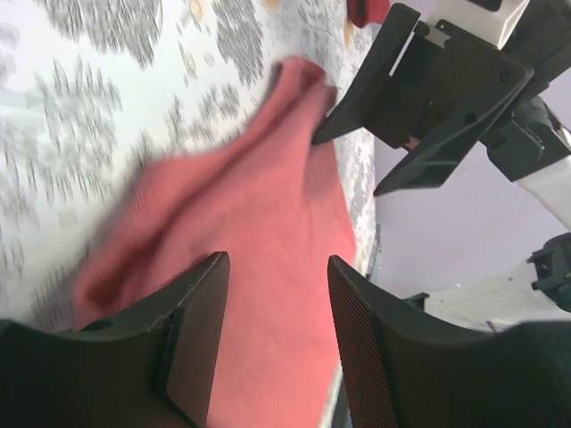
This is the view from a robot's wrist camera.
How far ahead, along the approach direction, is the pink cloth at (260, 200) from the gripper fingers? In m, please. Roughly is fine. 0.05
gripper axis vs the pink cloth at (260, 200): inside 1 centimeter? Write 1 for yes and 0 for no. 0
